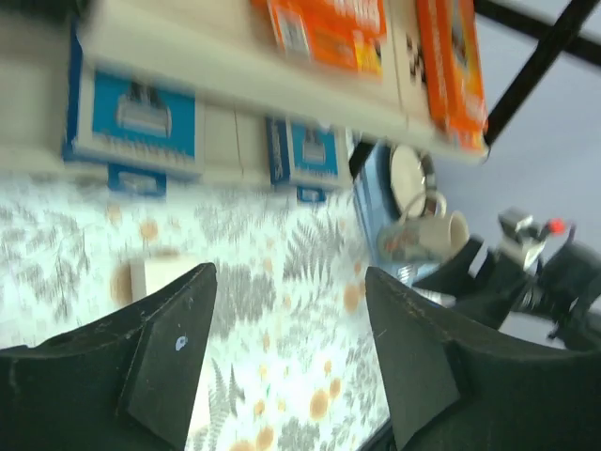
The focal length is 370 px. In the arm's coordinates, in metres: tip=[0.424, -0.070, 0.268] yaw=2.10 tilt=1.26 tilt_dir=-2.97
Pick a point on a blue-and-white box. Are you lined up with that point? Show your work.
Blue-and-white box: at (134, 124)
Where the gripper would land if lowered vertically: (76, 292)
Error right in the image ≈ 0.005 m
Error up in the image ≈ 0.134 m
Image right, in the arm's axes = (cos(yaw), sin(yaw)) = (cos(2.10), sin(2.10)) = (-0.505, 0.863)
Image up, in the arm's axes = (-sin(yaw), cos(yaw)) = (-0.863, -0.505)
Move = error right × image right + error up × image up = 0.005 × (-0.505, 0.863) + 0.134 × (-0.863, -0.505) = (-0.118, -0.063) m
Goal = tip + move = (0.424, -0.070) + (-0.118, -0.063) = (0.306, -0.133) m
Distance to move = √((-0.118)² + (-0.063)²) = 0.134 m
Lined up (within 0.02 m)? 0.134 ≥ 0.02, so no
